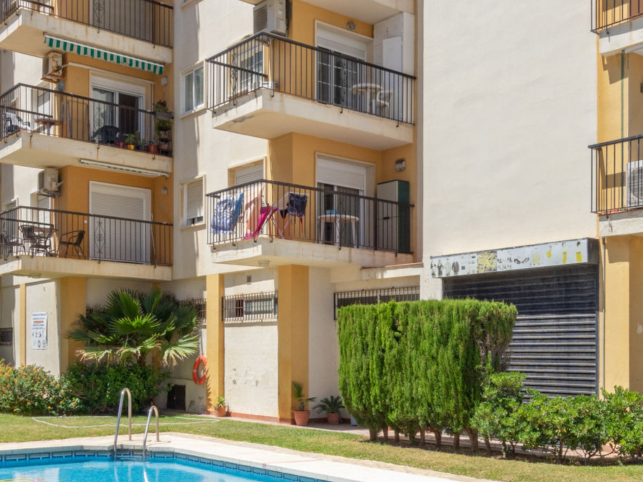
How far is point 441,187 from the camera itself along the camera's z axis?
669 inches

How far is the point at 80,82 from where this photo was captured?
23601mm

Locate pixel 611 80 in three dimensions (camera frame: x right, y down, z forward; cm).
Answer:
(495, -268, 1402)

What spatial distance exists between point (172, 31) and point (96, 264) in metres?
7.22

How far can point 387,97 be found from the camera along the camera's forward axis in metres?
19.9

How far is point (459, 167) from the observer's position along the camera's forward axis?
54.6 feet

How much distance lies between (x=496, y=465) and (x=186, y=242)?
1299cm

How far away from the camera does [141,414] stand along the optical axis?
21014 millimetres

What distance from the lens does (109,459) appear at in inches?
560

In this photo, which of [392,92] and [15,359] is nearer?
[392,92]

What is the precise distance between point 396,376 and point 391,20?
984 cm

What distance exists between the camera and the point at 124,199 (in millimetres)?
24014

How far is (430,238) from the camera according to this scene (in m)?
17.1

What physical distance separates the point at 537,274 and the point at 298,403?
22.2 feet

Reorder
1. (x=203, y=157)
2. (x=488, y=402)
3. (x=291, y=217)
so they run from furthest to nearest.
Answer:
(x=203, y=157)
(x=291, y=217)
(x=488, y=402)

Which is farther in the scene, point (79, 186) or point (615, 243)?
point (79, 186)

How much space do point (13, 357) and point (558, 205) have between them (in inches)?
697

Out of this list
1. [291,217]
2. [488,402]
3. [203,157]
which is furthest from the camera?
[203,157]

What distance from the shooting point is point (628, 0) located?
45.6ft

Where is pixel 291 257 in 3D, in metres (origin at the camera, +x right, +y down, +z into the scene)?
(-0.63, 0.40, 17.89)

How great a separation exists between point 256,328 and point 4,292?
35.0 feet

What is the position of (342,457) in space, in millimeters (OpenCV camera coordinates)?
(350, 3562, 12912)

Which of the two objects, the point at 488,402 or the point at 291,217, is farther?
the point at 291,217
